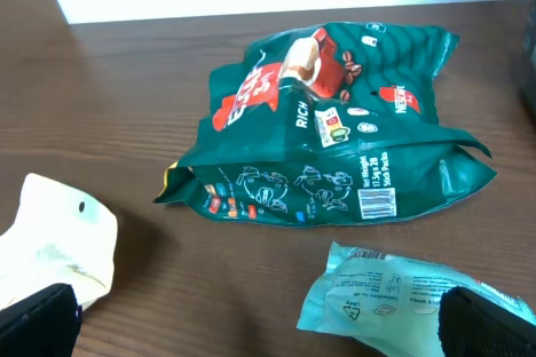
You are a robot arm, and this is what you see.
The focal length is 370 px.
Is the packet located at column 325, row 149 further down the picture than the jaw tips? No.
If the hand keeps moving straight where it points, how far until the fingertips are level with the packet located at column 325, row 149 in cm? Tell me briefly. About 14.4 centimeters, forward only.
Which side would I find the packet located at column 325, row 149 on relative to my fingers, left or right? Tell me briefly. My answer: right.
